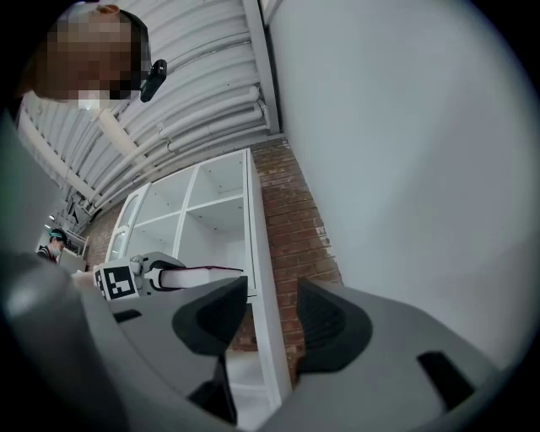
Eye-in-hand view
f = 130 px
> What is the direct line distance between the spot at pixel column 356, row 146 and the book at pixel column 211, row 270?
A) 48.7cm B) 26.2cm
A)
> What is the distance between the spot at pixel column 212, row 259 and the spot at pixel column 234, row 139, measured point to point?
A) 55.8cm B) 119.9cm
B)
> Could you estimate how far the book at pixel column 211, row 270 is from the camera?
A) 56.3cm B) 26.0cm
B)
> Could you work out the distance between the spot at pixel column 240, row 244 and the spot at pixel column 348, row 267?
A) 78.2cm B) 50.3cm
B)
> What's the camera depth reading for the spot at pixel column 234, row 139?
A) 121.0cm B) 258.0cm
A)
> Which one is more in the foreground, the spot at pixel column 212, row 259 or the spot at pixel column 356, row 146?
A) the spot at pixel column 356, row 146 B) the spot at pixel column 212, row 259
A)
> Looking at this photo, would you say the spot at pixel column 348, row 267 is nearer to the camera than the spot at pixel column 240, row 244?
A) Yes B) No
A)
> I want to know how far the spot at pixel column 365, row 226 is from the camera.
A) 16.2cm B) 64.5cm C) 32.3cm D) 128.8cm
C)
